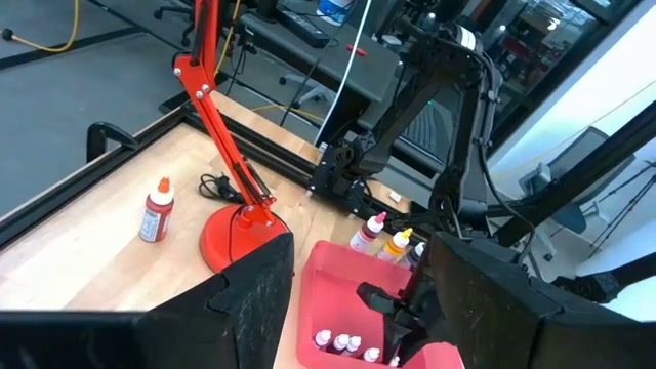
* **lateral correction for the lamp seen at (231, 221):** Left.
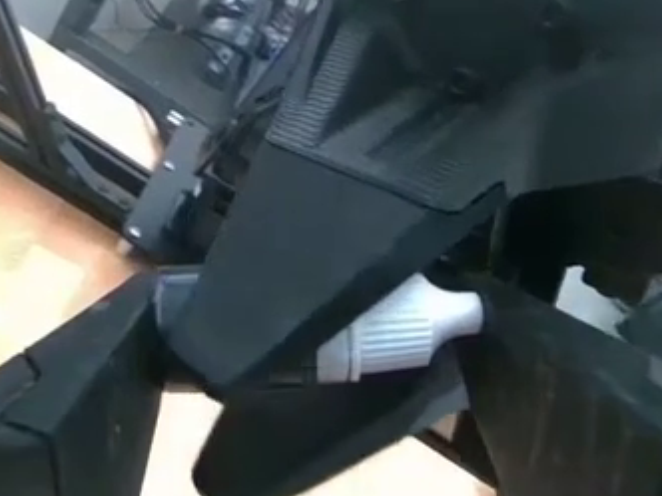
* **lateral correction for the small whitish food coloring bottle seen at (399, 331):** Right.
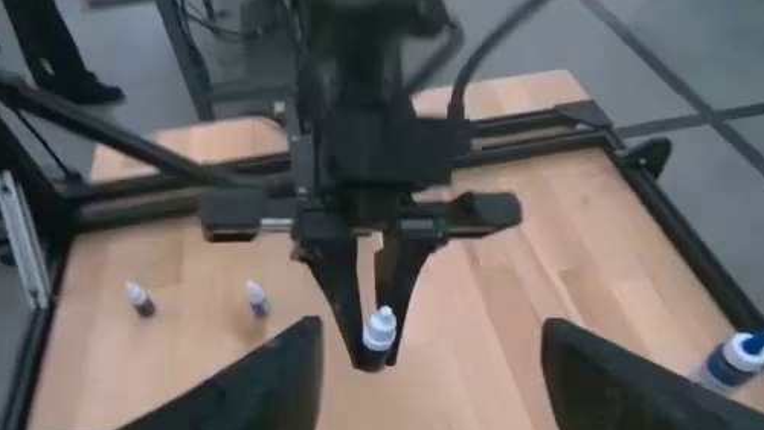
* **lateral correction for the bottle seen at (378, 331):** Left.
